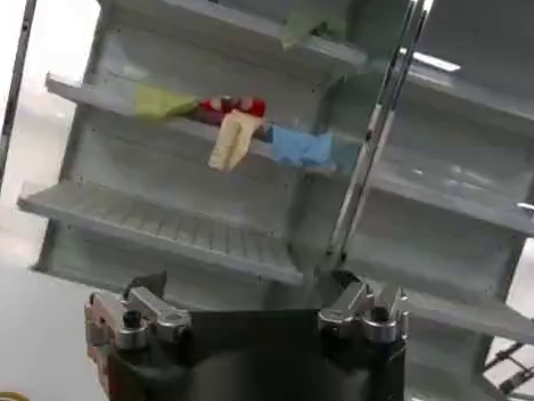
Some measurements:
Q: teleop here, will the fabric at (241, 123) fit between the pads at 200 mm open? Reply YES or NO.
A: YES
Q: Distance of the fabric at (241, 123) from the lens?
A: Maybe 1105 mm.
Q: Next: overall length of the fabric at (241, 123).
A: Looks like 181 mm.
